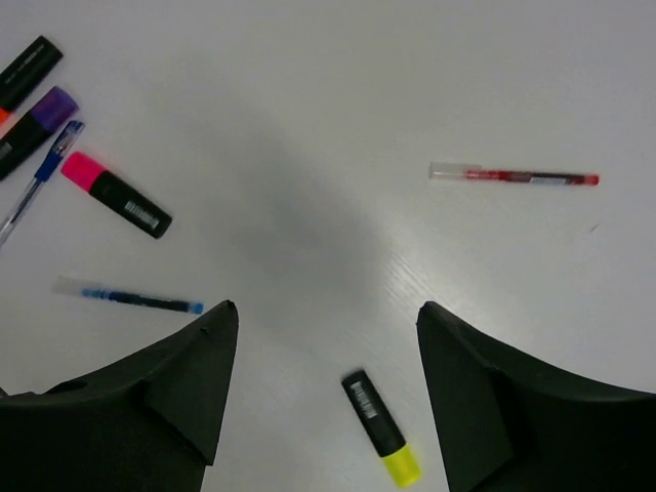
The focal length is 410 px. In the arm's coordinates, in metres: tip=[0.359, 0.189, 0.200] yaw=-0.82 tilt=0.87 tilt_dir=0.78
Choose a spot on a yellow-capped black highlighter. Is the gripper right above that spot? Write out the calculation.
Yellow-capped black highlighter: at (381, 428)
Spot straight below the gripper: (338, 277)
Error right in the image: about 0.036 m
Error up in the image: about -0.131 m
Image right, in the arm's axes = (cos(yaw), sin(yaw)) = (cos(-0.82), sin(-0.82)) = (0.682, -0.731)
Image up, in the arm's axes = (-sin(yaw), cos(yaw)) = (0.731, 0.682)
Move = error right * image right + error up * image up = 0.036 * (0.682, -0.731) + (-0.131) * (0.731, 0.682) = (-0.071, -0.116) m
Goal = tip + move = (0.359, 0.189) + (-0.071, -0.116) = (0.288, 0.073) m
Length of the move = sqrt((-0.071)^2 + (-0.116)^2) = 0.136 m
Lined up (within 0.02 m)? 0.136 >= 0.02, so no
